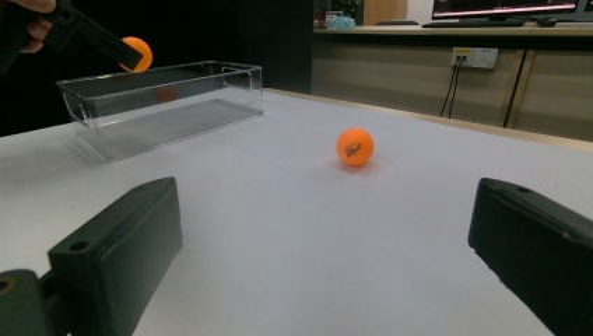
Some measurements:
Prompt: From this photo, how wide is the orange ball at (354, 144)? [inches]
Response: 1.5 in.

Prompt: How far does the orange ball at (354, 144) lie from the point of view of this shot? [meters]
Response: 0.312 m.

